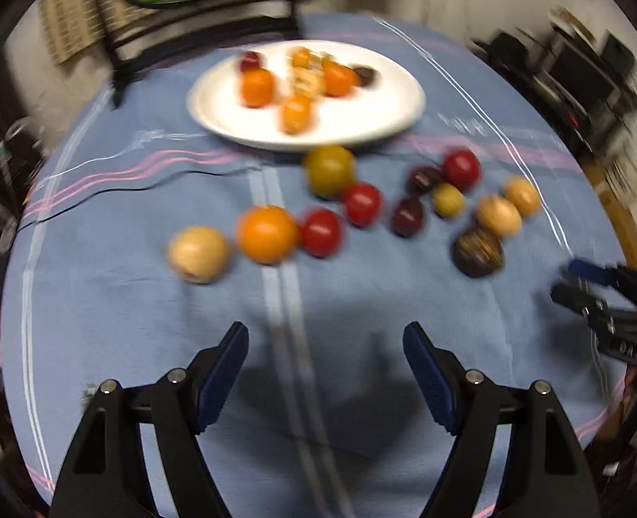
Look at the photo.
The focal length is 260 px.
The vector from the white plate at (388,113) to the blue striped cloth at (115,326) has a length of 322 mm.
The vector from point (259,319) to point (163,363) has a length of 76 mm.
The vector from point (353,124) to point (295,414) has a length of 253 mm.
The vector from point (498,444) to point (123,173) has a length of 420 mm.
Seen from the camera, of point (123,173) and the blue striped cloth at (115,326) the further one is point (123,173).
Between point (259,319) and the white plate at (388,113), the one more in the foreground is point (259,319).
